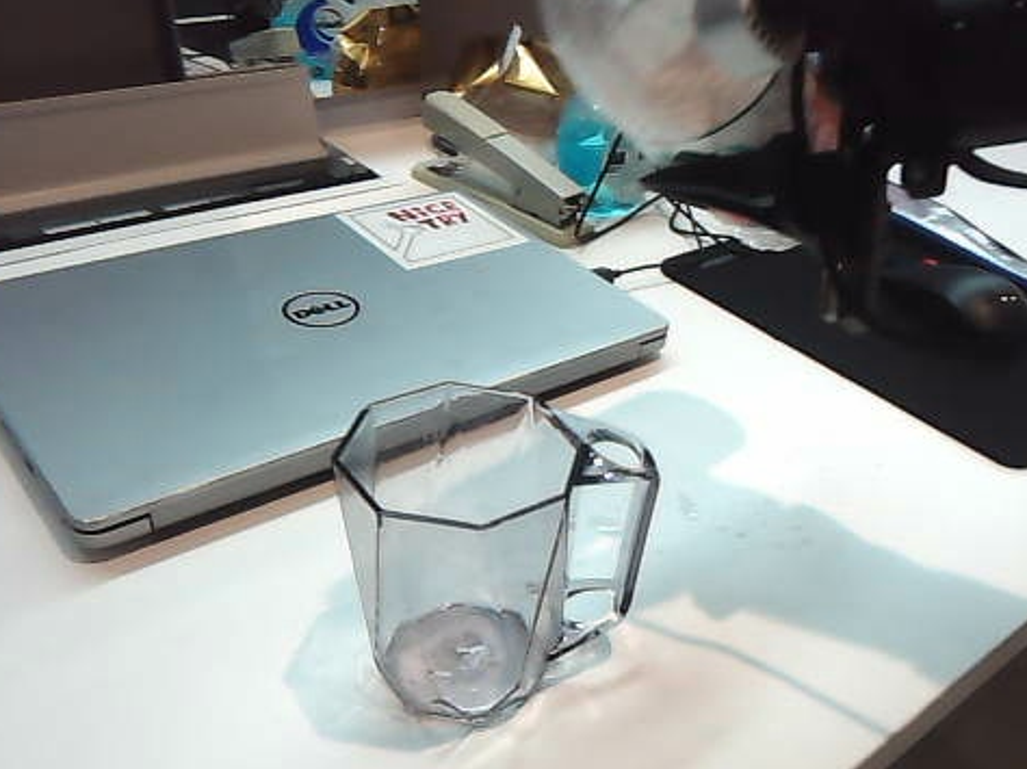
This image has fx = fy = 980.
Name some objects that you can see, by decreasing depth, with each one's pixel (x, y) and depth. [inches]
- gold foil wrapper: [378, 48]; 33.9 in
- gold foil wrapper: [523, 85]; 28.9 in
- gray stapler: [488, 163]; 27.5 in
- clear glass mug: [492, 533]; 11.7 in

